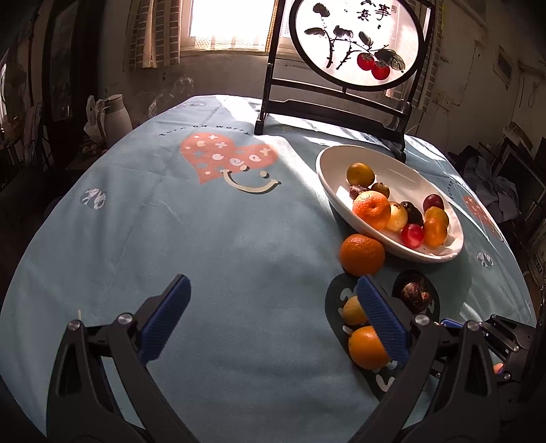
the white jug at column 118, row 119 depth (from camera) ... 24.3 inches
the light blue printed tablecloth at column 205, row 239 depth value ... 7.7 inches
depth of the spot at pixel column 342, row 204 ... 8.2 inches
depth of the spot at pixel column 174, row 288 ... 3.6 inches
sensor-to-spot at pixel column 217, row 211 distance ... 8.8 inches
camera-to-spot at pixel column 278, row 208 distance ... 9.7 inches
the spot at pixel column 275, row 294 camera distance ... 6.7 inches
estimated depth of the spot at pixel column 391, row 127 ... 18.2 inches
